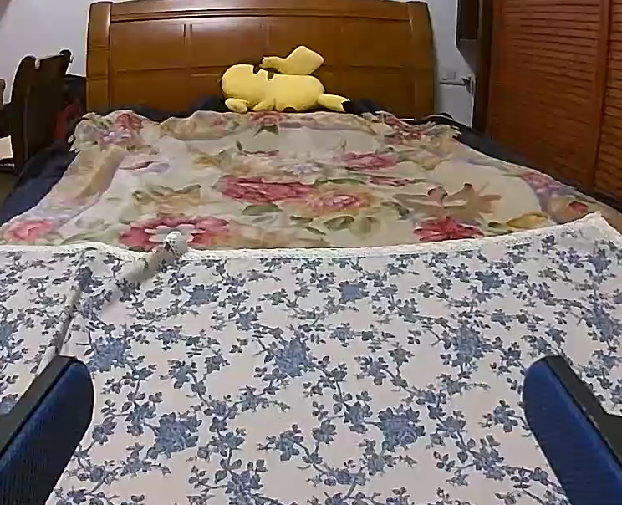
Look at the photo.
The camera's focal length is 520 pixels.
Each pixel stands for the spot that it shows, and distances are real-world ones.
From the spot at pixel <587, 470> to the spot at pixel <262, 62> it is 1.8 m.
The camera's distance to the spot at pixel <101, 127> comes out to 1.5 m.
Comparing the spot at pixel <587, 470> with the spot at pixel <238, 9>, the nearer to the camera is the spot at pixel <587, 470>.
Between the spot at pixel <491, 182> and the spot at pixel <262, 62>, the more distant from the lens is the spot at pixel <262, 62>.
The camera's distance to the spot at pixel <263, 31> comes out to 1.8 m.
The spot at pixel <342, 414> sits 0.5 m from the camera.
